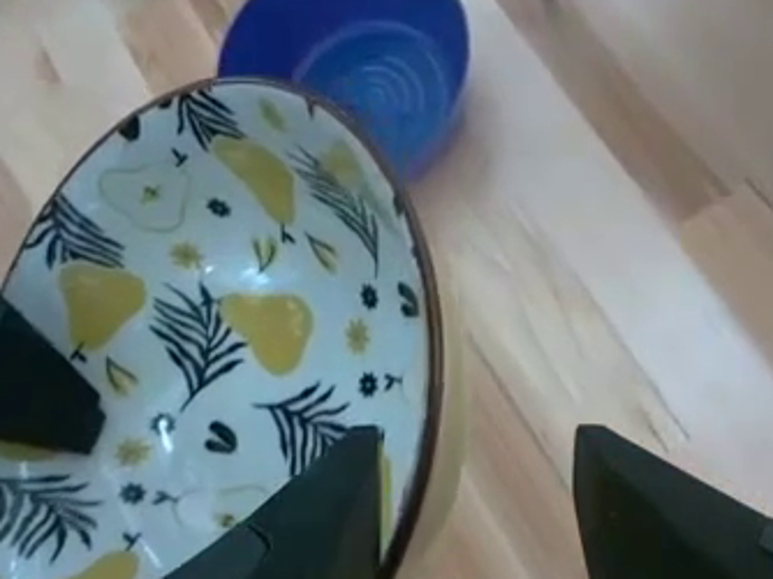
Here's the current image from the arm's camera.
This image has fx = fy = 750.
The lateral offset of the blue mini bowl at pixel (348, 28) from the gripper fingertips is 40 mm to the left.
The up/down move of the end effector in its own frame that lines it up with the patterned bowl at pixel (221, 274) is 4 mm up.
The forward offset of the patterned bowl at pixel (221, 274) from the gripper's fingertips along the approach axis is 72 mm.
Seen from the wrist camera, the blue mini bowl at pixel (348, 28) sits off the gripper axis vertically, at 61 mm up.
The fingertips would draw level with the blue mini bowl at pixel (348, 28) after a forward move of 317 mm.
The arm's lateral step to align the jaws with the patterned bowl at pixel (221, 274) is 54 mm to the left.
